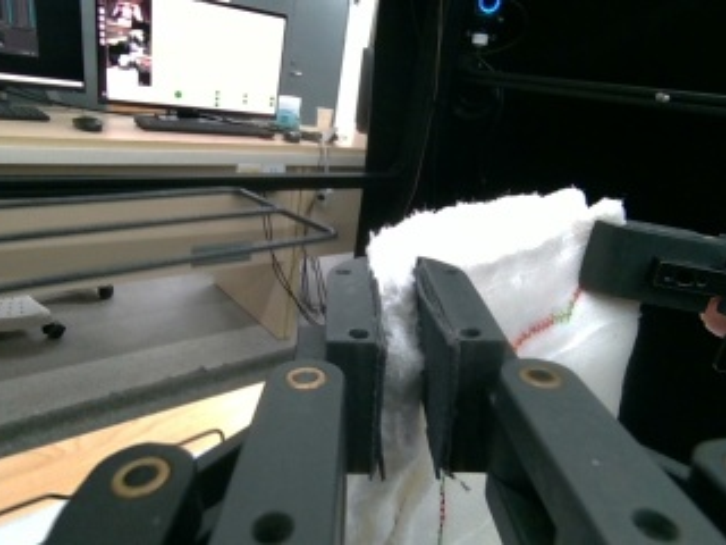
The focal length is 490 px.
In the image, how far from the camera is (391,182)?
1520mm

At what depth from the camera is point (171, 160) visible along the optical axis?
1344 millimetres

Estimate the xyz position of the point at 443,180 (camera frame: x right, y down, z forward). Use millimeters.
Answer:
(252, -291, 1570)

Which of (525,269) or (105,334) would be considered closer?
(525,269)

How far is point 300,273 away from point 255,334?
31.3cm

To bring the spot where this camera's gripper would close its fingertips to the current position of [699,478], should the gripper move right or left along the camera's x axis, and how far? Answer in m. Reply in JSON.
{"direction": "right", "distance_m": 0.032}

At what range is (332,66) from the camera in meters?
4.362

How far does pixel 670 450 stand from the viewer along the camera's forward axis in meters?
1.201

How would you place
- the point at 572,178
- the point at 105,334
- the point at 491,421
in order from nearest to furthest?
1. the point at 491,421
2. the point at 572,178
3. the point at 105,334

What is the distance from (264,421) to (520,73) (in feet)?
4.974

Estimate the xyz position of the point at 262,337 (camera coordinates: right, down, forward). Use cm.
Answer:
(-39.2, 24.9, 188.6)

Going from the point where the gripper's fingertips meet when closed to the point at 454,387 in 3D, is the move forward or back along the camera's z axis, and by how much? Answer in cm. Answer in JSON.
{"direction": "back", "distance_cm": 3.7}

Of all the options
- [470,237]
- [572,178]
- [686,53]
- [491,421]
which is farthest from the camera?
[572,178]

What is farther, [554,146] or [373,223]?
[373,223]

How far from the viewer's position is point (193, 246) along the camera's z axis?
1532 mm

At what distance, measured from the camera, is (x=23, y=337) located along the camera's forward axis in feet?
5.336

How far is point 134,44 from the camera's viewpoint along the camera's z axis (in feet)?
4.896

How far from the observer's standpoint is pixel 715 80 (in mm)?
1035

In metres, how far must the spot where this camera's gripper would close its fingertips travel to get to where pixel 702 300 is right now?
0.123

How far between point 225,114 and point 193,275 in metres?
0.851

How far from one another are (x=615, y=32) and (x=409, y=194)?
65.8 centimetres

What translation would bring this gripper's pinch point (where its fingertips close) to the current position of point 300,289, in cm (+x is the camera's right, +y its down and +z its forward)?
(-24.2, 5.6, 174.1)

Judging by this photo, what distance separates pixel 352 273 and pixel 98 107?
5.763 ft

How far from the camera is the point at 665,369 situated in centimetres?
117.8

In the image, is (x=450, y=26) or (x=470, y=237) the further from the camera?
(x=450, y=26)

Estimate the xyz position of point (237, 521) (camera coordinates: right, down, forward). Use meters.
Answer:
(-0.012, 0.024, 0.046)

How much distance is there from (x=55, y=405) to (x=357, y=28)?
405.1 cm
